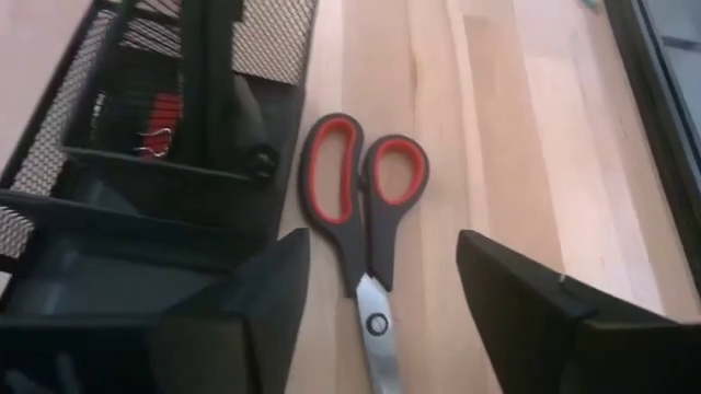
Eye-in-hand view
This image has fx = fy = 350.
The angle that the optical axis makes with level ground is 66 deg.
